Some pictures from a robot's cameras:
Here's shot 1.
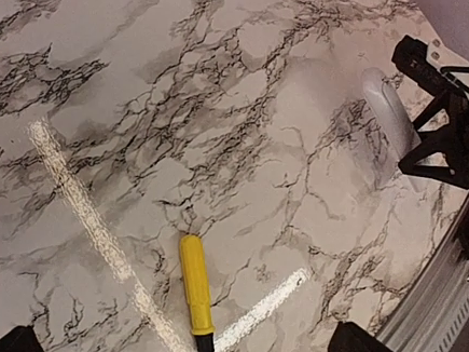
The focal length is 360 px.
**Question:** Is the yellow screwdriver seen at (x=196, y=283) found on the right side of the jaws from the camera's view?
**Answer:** yep

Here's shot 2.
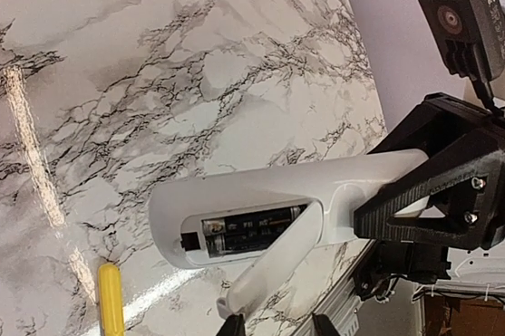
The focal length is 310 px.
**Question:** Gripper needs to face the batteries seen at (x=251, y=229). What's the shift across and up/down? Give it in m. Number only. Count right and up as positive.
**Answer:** -0.011, +0.012

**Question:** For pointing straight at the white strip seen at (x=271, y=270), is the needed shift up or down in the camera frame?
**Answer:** up

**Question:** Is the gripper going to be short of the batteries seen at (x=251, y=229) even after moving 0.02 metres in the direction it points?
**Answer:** yep

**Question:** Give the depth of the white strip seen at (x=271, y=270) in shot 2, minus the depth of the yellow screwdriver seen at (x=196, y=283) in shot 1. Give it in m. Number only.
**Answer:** -0.174

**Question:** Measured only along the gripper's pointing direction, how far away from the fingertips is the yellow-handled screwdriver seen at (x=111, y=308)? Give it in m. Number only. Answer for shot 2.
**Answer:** 0.073

